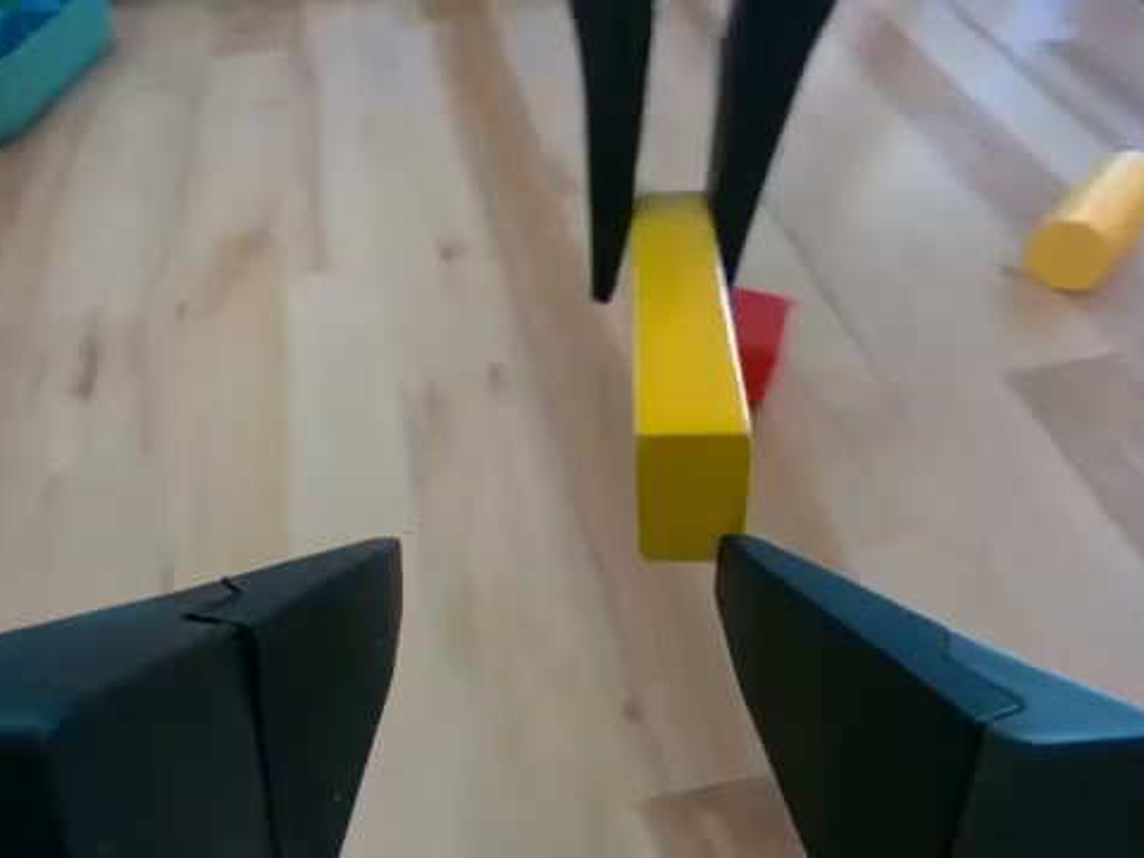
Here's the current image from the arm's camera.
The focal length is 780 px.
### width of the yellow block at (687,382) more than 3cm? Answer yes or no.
no

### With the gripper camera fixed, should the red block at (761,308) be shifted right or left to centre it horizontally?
left

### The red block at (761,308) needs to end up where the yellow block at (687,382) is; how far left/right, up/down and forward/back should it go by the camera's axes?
left by 6.6cm, then down by 3.7cm, then back by 15.5cm

